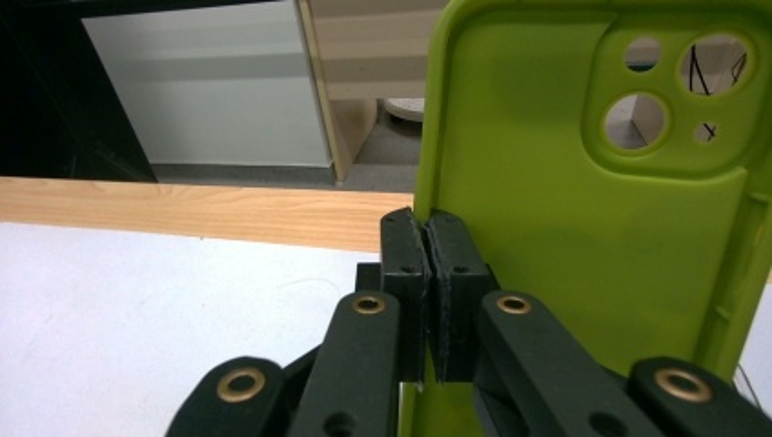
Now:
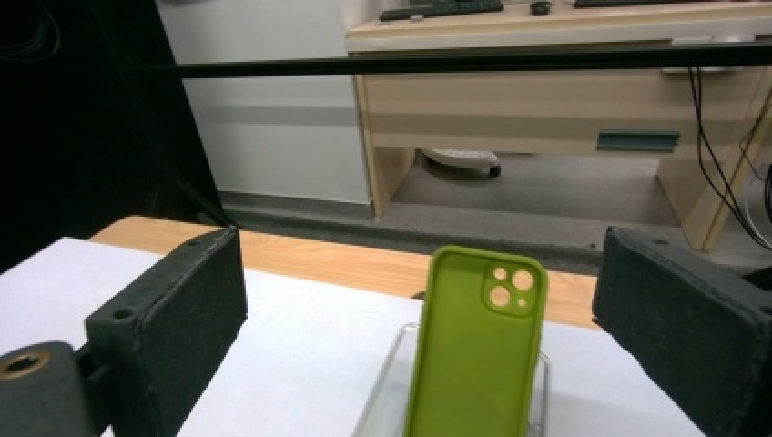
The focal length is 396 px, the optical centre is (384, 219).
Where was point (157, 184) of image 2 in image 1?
[73, 156]
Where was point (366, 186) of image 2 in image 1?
[325, 146]
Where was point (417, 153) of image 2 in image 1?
[380, 111]
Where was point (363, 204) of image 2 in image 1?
[322, 167]
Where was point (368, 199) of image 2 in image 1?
[328, 161]
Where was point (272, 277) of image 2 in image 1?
[161, 239]
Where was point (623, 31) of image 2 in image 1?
out of view
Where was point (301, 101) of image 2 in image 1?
[240, 48]
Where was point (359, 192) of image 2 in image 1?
[317, 153]
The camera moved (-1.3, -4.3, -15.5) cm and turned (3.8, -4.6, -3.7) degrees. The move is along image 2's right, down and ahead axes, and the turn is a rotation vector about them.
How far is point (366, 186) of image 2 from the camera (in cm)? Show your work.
Same point in image 1: (325, 146)
Lens distortion: small
Corrected for the turn = (325, 146) rotated by (-3.8, 4.6, 3.7) degrees = (361, 171)
Parallax in y = 171 - 186 = -15 px
Pixels from centre = 171 - 219 = -48 px
Depth = (focal length * move down - pixels from centre * move ahead) / parallax = (396 * (-4.3) - (-48) * (-15.5)) / (-15) = (-1702.8 - 744) / (-15) = -2446.8 / (-15) = 163.1 cm
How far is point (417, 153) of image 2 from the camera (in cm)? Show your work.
Same point in image 1: (380, 111)
Lens distortion: small
Corrected for the turn = (380, 111) rotated by (-3.8, 4.6, 3.7) degrees = (418, 139)
Parallax in y = 139 - 153 = -14 px
Pixels from centre = 139 - 219 = -80 px
Depth = (focal length * move down - pixels from centre * move ahead) / parallax = (396 * (-4.3) - (-80) * (-15.5)) / (-14) = (-1702.8 - 1240) / (-14) = -2942.8 / (-14) = 210.2 cm
